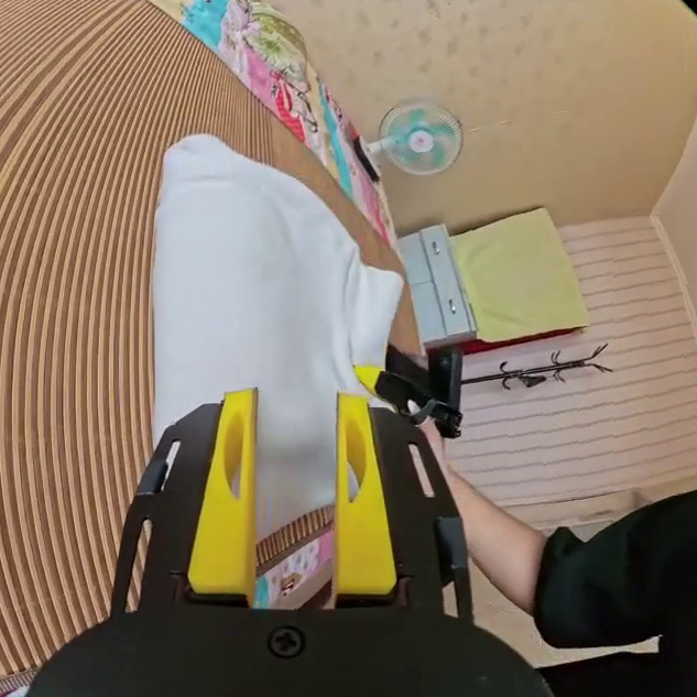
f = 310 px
[INFO] the point at [354, 146] vs the point at [519, 500] farther: point at [519, 500]
[INFO] real distance the point at [485, 389] to the point at [486, 188] (feet): 5.6
[INFO] the point at [521, 278] depth (feet): 8.2
[INFO] the point at [438, 322] camera range (feet): 8.2
[INFO] estimated 3D distance, the point at [378, 205] to the point at [354, 146] (feet): 1.2
[INFO] depth to the point at [378, 205] (feet): 4.8
[INFO] the point at [486, 188] observed depth (feet): 7.4
[INFO] spatial distance the point at [519, 500] to the point at [521, 278] (feet): 6.4
